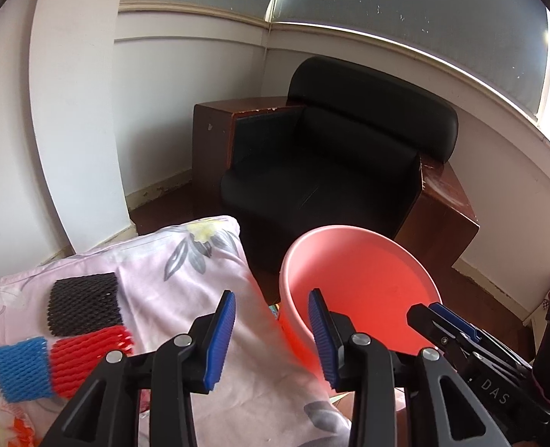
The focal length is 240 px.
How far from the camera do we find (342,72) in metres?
0.906

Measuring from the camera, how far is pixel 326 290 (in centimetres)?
38.9

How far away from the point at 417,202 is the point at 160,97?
1.090 m

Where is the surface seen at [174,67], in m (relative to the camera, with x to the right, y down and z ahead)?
(-0.458, -0.729, 0.850)

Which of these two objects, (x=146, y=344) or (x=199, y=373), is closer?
(x=199, y=373)

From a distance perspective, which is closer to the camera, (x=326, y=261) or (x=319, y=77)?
(x=326, y=261)

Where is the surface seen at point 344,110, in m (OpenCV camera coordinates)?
(0.308, -0.509, 0.939)

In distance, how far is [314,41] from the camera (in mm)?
1000

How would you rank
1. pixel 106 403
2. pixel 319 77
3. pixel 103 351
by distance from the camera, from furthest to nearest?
pixel 319 77 → pixel 103 351 → pixel 106 403

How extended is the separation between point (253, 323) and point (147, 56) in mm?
1074

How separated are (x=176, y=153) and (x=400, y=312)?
4.018ft

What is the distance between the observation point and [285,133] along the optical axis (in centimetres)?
95.4

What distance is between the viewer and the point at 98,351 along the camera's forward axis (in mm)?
113

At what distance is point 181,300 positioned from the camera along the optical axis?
0.780 feet

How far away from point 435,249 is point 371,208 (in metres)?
0.290

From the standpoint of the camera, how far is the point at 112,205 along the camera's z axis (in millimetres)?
732

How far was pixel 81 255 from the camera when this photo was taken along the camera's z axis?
22.6 centimetres

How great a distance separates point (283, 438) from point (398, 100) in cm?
112.4

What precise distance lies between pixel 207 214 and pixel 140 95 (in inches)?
24.72

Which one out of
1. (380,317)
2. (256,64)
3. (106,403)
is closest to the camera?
(106,403)

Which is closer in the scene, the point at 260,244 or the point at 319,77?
the point at 260,244

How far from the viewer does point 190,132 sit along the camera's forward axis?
1158 millimetres

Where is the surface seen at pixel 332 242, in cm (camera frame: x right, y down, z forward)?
(8.4, 2.7, 33.9)
